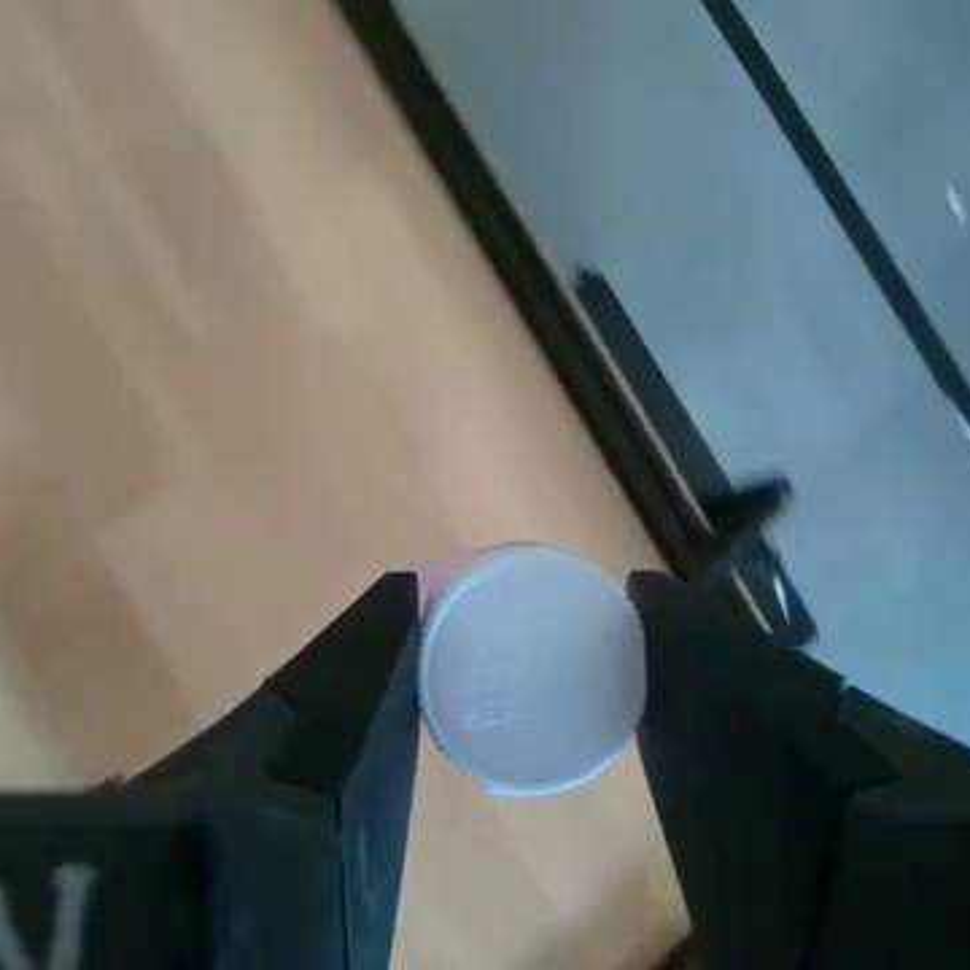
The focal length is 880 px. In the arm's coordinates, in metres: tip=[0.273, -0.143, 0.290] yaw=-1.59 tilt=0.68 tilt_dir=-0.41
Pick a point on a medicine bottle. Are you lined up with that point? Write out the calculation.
Medicine bottle: at (534, 669)
Going straight down, the gripper lands at: (507, 630)
Offset right in the image ≈ -0.003 m
Offset up in the image ≈ -0.006 m
Image right, in the arm's axes = (cos(yaw), sin(yaw)) = (cos(-1.59), sin(-1.59)) = (-0.019, -1.000)
Image up, in the arm's axes = (-sin(yaw), cos(yaw)) = (1.000, -0.019)
Move = offset right × image right + offset up × image up = -0.003 × (-0.019, -1.000) + (-0.006) × (1.000, -0.019) = (-0.006, 0.003) m
New position = tip + move = (0.273, -0.143) + (-0.006, 0.003) = (0.267, -0.140) m
Distance to move = √((-0.006)² + 0.003²) = 0.007 m
Lined up (within 0.02 m)? 0.007 < 0.02, so yes
